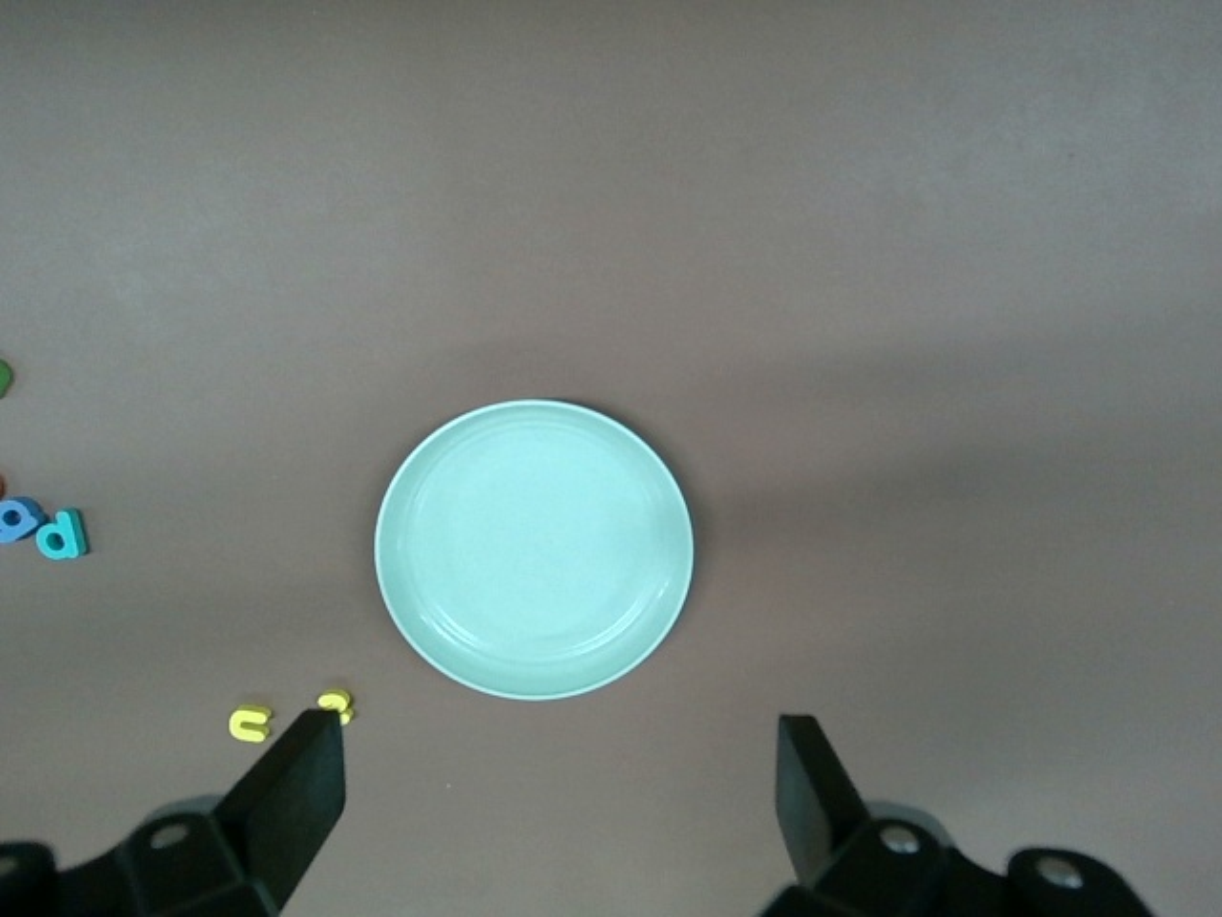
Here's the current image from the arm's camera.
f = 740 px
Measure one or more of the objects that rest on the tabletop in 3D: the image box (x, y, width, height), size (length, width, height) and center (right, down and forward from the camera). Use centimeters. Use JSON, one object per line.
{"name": "turquoise plate", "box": [374, 401, 319, 298], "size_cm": [19.3, 19.2, 2.2], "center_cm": [-4.8, 6.0, 47.6]}

